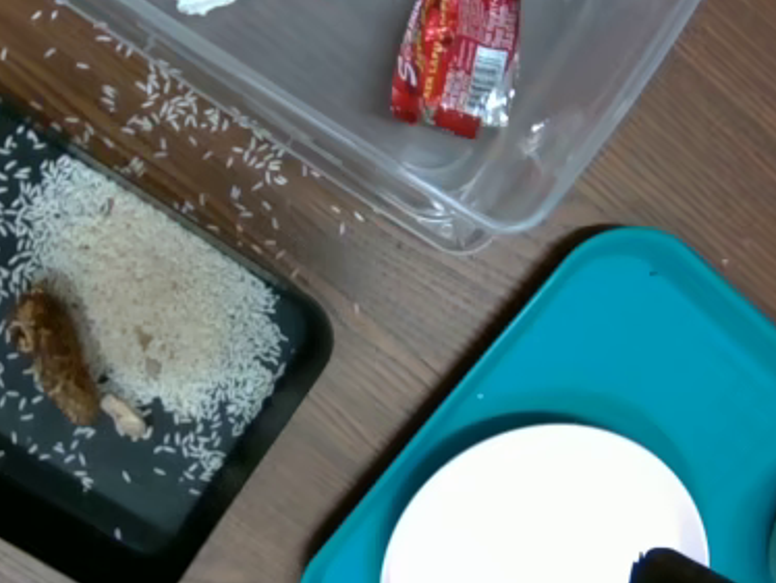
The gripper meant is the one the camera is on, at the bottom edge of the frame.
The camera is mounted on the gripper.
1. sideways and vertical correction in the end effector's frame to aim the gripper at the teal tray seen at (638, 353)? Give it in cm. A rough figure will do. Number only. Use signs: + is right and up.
[+18, -10]
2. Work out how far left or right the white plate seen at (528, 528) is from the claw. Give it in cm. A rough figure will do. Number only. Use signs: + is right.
+13
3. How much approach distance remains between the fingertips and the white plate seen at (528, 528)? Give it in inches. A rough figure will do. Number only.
9
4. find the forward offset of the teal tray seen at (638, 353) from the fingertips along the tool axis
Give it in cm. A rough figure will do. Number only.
27
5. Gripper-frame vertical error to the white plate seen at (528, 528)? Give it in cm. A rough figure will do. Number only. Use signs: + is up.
-20
